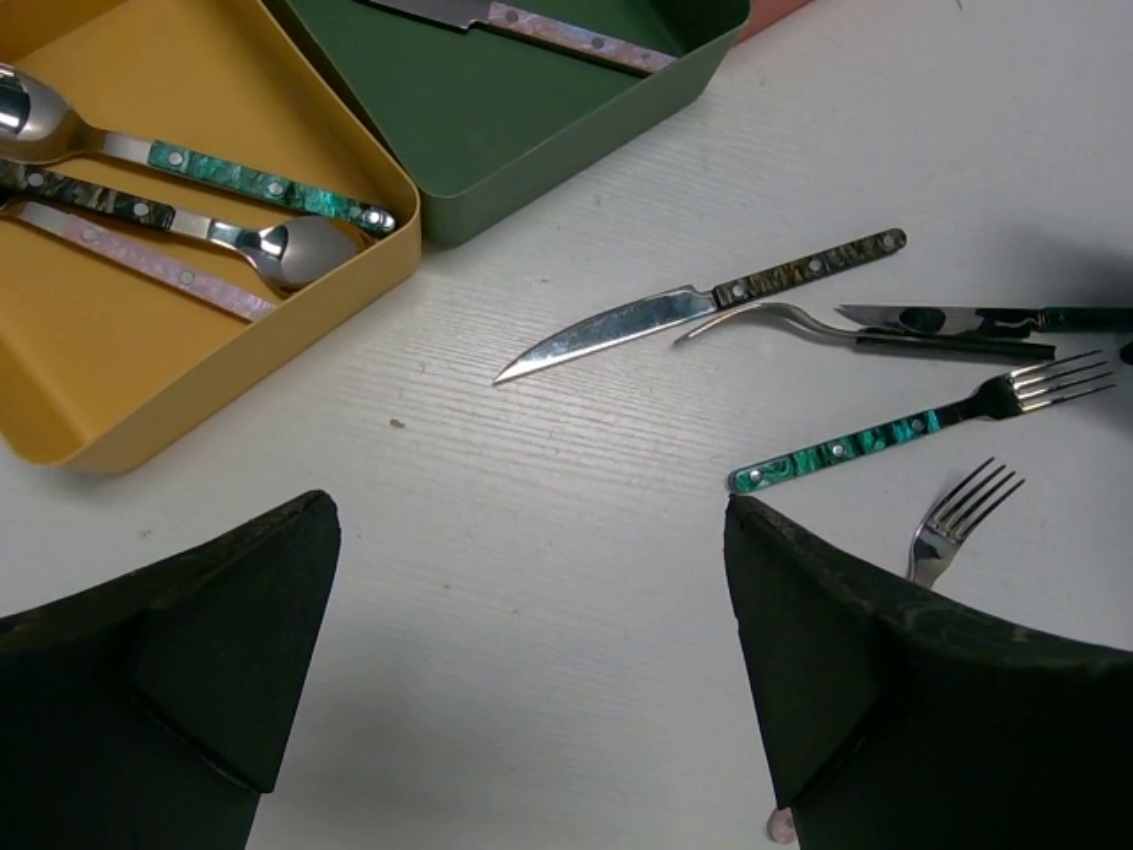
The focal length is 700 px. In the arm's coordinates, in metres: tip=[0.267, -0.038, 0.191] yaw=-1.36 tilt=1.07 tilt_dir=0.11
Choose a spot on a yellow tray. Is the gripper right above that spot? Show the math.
Yellow tray: at (115, 363)
Spot straight below the gripper: (476, 532)
Offset right in the image ~ -0.165 m
Offset up in the image ~ 0.075 m
Image right, in the arm's axes = (cos(yaw), sin(yaw)) = (cos(-1.36), sin(-1.36)) = (0.209, -0.978)
Image up, in the arm's axes = (-sin(yaw), cos(yaw)) = (0.978, 0.209)
Move = offset right * image right + offset up * image up = -0.165 * (0.209, -0.978) + 0.075 * (0.978, 0.209) = (0.039, 0.177) m
Target = tip + move = (0.267, -0.038) + (0.039, 0.177) = (0.306, 0.139) m
Distance to move = sqrt(0.039**2 + 0.177**2) = 0.181 m
Lined up (within 0.02 m)? 0.181 >= 0.02, so no
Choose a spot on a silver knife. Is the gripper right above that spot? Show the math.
Silver knife: at (662, 310)
Spot straight below the gripper: (476, 532)
Offset right in the image ~ 0.092 m
Offset up in the image ~ 0.111 m
Image right, in the arm's axes = (cos(yaw), sin(yaw)) = (cos(-1.36), sin(-1.36)) = (0.209, -0.978)
Image up, in the arm's axes = (-sin(yaw), cos(yaw)) = (0.978, 0.209)
Move = offset right * image right + offset up * image up = 0.092 * (0.209, -0.978) + 0.111 * (0.978, 0.209) = (0.128, -0.067) m
Target = tip + move = (0.267, -0.038) + (0.128, -0.067) = (0.395, -0.105) m
Distance to move = sqrt(0.128**2 + (-0.067)**2) = 0.144 m
Lined up (within 0.02 m)? 0.144 >= 0.02, so no
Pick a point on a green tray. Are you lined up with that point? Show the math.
Green tray: at (489, 115)
Spot straight below the gripper: (476, 532)
Offset right in the image ~ 0.002 m
Offset up in the image ~ 0.210 m
Image right, in the arm's axes = (cos(yaw), sin(yaw)) = (cos(-1.36), sin(-1.36)) = (0.209, -0.978)
Image up, in the arm's axes = (-sin(yaw), cos(yaw)) = (0.978, 0.209)
Move = offset right * image right + offset up * image up = 0.002 * (0.209, -0.978) + 0.210 * (0.978, 0.209) = (0.206, 0.042) m
Target = tip + move = (0.267, -0.038) + (0.206, 0.042) = (0.473, 0.004) m
Distance to move = sqrt(0.206**2 + 0.042**2) = 0.210 m
Lined up (within 0.02 m)? 0.210 >= 0.02, so no
